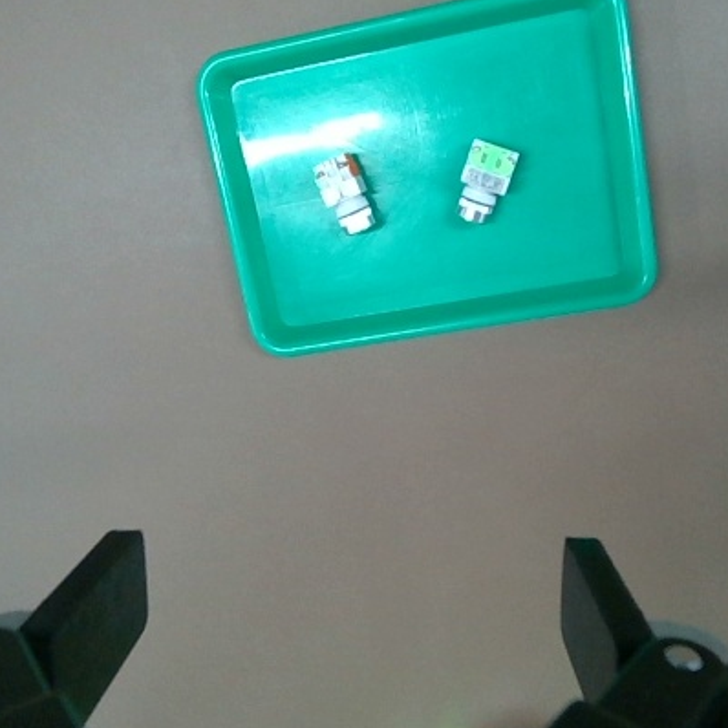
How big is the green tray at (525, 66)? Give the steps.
True size: about 33.5 cm
Edge pixels: (224, 202), (639, 132)
Size in the image = sqrt((639 - 224)^2 + (202 - 132)^2) = 421 px
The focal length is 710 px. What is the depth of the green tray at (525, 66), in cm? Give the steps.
Distance = focal length * true size / size in the image = 710 * 33.5 / 421 = 56.5 cm
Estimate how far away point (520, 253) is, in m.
0.59
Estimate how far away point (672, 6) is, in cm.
53.9
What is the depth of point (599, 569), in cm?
13.3
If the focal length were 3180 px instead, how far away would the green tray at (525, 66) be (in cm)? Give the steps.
Distance = focal length * true size / size in the image = 3180 * 33.5 / 421 = 253.0 cm
